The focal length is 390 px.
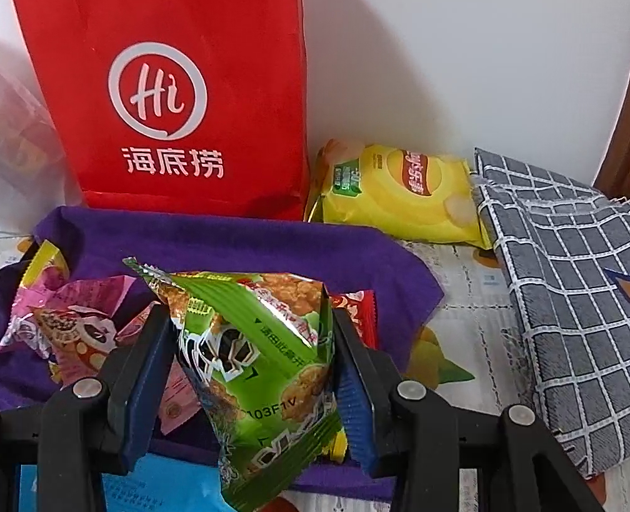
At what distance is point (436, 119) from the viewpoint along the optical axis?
0.406 m

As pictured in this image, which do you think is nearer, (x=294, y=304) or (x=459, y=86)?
(x=294, y=304)

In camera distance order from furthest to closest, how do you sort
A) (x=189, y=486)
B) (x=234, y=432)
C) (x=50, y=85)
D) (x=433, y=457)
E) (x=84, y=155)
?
(x=84, y=155) → (x=50, y=85) → (x=189, y=486) → (x=234, y=432) → (x=433, y=457)

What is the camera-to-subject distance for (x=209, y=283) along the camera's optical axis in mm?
96

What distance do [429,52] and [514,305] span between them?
0.854ft

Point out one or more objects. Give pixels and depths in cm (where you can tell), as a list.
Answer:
- yellow chip bag (399, 193): 35.5 cm
- red paper bag (174, 74): 24.1 cm
- checked cloth bag (585, 293)
- green snack packet (260, 374): 8.5 cm

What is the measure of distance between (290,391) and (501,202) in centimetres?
31.8

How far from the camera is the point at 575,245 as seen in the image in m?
0.349

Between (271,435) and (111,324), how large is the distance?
7.15 inches

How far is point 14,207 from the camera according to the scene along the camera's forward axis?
12.13 inches

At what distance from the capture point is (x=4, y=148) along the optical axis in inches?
10.66

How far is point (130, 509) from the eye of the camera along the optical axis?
149 mm

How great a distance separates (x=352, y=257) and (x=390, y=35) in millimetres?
226

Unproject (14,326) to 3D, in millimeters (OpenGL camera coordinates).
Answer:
(-215, -59, -215)

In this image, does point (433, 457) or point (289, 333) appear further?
point (289, 333)

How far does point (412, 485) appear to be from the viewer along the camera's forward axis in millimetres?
56

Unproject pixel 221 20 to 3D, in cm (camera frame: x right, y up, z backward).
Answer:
(-5.6, 15.2, -21.0)

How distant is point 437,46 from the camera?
1.136 feet
